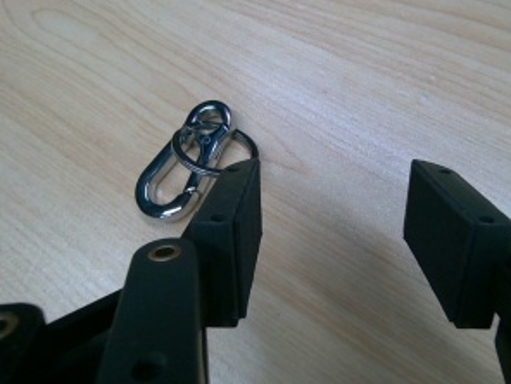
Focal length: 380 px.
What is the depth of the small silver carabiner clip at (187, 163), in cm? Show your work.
Real size ≈ 4.4 cm
Edges: (138, 204), (232, 126)
Size in the image = √((232 - 138)² + (204 - 126)²) = 122 px
Depth = focal length · real size / size in the image = 380 · 4.4 / 122 = 13.7 cm
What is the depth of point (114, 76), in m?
0.157
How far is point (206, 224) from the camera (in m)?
0.072
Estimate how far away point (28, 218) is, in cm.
13.7
